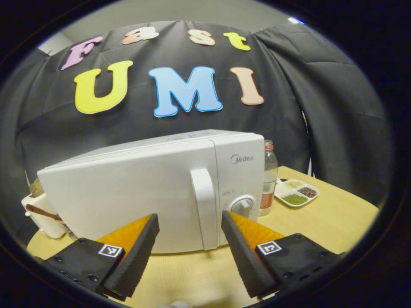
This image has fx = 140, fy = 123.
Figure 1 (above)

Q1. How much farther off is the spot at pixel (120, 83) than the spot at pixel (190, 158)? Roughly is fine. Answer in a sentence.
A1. I'd say 0.34 meters.

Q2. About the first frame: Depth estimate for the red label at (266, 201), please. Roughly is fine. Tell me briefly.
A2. 0.34 meters or so.

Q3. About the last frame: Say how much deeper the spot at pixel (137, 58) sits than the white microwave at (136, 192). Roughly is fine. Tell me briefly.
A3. Just about 0.36 meters.

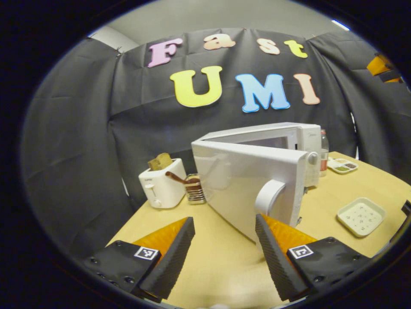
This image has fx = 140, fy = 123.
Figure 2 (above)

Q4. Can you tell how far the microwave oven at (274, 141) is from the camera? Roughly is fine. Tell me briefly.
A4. Roughly 0.42 meters from the viewpoint.

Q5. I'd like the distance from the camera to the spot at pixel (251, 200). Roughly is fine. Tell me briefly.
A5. 0.22 meters, roughly.

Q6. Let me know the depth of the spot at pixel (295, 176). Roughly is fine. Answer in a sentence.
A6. I'd say 0.13 meters.

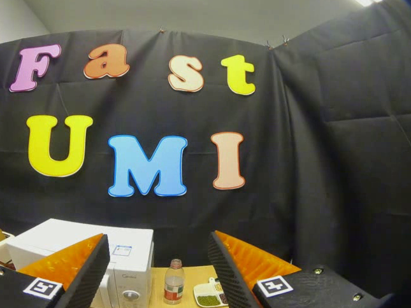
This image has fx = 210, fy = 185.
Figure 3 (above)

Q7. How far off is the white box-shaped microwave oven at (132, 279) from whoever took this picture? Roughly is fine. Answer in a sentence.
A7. I'd estimate 0.37 meters.

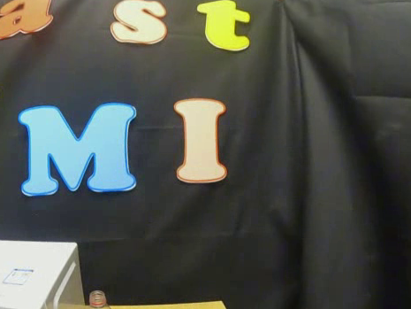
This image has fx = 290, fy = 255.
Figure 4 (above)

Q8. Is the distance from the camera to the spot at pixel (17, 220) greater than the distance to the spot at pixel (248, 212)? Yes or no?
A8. No.

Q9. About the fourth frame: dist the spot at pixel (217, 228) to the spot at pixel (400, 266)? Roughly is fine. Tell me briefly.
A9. Around 0.58 meters.

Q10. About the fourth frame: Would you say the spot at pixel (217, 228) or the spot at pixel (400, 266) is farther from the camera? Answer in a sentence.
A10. The spot at pixel (217, 228), it's more distant.

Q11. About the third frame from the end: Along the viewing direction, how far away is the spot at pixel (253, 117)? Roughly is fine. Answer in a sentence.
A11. I'd say 0.84 meters.

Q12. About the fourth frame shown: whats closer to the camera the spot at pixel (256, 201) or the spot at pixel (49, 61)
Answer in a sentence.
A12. The spot at pixel (49, 61) is closer to the camera.

